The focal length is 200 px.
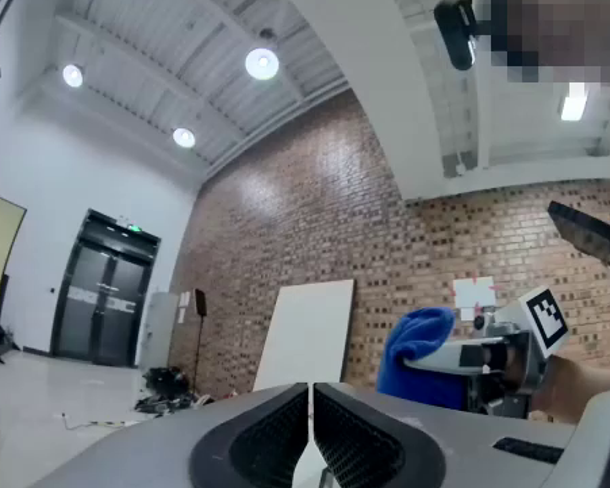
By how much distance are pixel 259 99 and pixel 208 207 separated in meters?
2.694

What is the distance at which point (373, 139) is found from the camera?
249.3 cm

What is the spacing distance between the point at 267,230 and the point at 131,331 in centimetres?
399.2

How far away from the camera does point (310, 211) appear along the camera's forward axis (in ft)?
8.416

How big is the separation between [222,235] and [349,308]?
2.826 metres

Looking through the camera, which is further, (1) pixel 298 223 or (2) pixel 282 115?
(2) pixel 282 115

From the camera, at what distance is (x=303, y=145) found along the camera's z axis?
3.375 meters

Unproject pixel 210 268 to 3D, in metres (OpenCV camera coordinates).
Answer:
(-1.689, 0.394, 3.457)

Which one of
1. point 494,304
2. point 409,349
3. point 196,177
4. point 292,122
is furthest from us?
point 196,177

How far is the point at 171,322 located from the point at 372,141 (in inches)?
185.93

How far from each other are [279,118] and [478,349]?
5.163 m

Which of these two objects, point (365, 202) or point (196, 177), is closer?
point (365, 202)

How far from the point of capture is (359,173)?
2.372m

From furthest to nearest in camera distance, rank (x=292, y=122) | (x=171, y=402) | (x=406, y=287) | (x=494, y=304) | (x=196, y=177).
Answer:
(x=196, y=177) → (x=292, y=122) → (x=171, y=402) → (x=406, y=287) → (x=494, y=304)

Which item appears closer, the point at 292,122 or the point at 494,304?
the point at 494,304

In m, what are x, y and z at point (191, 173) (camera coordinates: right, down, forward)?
(-3.215, -2.105, 5.486)

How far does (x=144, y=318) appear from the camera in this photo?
3834 mm

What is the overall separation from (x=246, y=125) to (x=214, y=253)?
337.6 cm

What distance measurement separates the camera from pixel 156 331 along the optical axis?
3.279 m

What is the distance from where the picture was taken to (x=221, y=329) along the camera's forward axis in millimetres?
2646

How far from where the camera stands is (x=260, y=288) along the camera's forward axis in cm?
250.0

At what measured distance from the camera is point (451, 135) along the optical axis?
1530mm

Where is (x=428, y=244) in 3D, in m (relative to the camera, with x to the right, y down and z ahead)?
(1.016, -0.029, 1.560)
